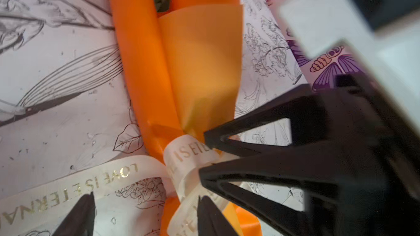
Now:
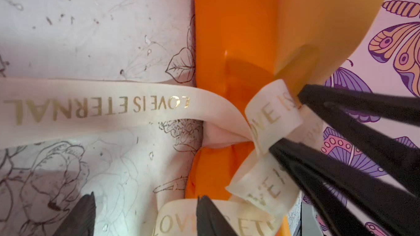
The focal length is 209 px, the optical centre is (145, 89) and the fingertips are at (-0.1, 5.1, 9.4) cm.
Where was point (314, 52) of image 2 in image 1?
[207, 100]
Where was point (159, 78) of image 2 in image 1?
[107, 157]
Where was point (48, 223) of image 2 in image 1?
out of view
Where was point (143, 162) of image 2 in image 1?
[106, 228]
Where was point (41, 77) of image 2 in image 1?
[11, 195]
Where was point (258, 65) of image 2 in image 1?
[169, 126]
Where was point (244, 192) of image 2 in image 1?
[174, 232]
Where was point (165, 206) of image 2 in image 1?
out of view
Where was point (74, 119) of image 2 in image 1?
[38, 213]
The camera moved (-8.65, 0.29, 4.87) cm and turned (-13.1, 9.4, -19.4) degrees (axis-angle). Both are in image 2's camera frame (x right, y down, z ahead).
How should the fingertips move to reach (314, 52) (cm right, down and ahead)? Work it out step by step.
Same point in image 1: (207, 100)
Lens distortion: small
With the camera's turn undone = (207, 100) rotated by (13.1, -9.4, 19.4) degrees = (173, 67)
Shift in x = 173 − 314 = -141 px
Pixels from centre = 173 − 145 = 28 px
Depth = (focal length × move right − pixels from centre × move ahead) ÷ shift = (209 × (-8.65) − 28 × 4.87) ÷ (-141) = (-1807.85 − 136.36) ÷ (-141) = -1944.21 ÷ (-141) = 13.8 cm
Right of the camera = (x − centre x) × depth ÷ focal length = (314 − 145) × 13.8 ÷ 209 = 11.2 cm
Down from the camera = (y − centre y) × depth ÷ focal length = (52 − 89) × 13.8 ÷ 209 = -2.4 cm
From the fingertips = (right, down, depth) − fingertips = (11.2, -2.4, 13.8) − (-0.1, 5.1, 9.4) = (11.3, -7.5, 4.4) cm
Would the fingertips close on that exact spot? no
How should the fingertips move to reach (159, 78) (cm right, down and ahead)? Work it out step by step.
Same point in image 1: (107, 157)
Lens distortion: small
With the camera's turn undone = (107, 157) rotated by (13.1, -9.4, 19.4) degrees = (60, 88)
Shift in x = 60 − 159 = -99 px
Pixels from centre = 60 − 145 = -85 px
Depth = (focal length × move right − pixels from centre × move ahead) ÷ shift = (209 × (-8.65) − (-85) × 4.87) ÷ (-99) = (-1807.85 − (-413.95)) ÷ (-99) = -1393.9 ÷ (-99) = 14.1 cm
Right of the camera = (x − centre x) × depth ÷ focal length = (159 − 145) × 14.1 ÷ 209 = 0.9 cm
Down from the camera = (y − centre y) × depth ÷ focal length = (78 − 89) × 14.1 ÷ 209 = -0.7 cm
From the fingertips = (right, down, depth) − fingertips = (0.9, -0.7, 14.1) − (-0.1, 5.1, 9.4) = (1.0, -5.8, 4.7) cm
Would the fingertips close on that exact spot? no
